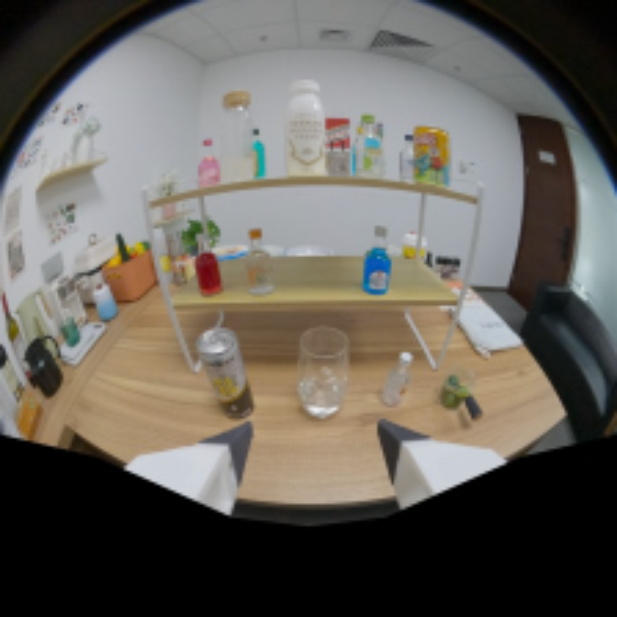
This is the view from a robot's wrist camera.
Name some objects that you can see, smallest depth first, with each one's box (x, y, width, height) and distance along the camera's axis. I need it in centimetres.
1. white bottle: [286, 80, 42, 96], 21.9 cm
2. yellow snack bag: [413, 127, 39, 60], 23.1 cm
3. glass jar with lid: [220, 91, 33, 91], 24.1 cm
4. metal shaker can: [196, 328, 57, 91], 27.4 cm
5. clear drinking glass: [297, 325, 53, 94], 27.9 cm
6. clear drinking glass: [438, 366, 39, 44], 32.5 cm
7. white bottle: [399, 135, 14, 47], 32.8 cm
8. blue liquid bottle: [364, 226, 27, 69], 32.9 cm
9. small clear glass bottle: [245, 229, 28, 66], 33.0 cm
10. white bottle: [383, 353, 30, 55], 33.1 cm
11. red liquid bottle: [196, 234, 27, 61], 33.9 cm
12. pink bottle: [198, 140, 22, 47], 34.4 cm
13. two-tier wooden rack: [143, 176, 342, 196], 39.7 cm
14. orange basket: [102, 251, 55, 52], 65.5 cm

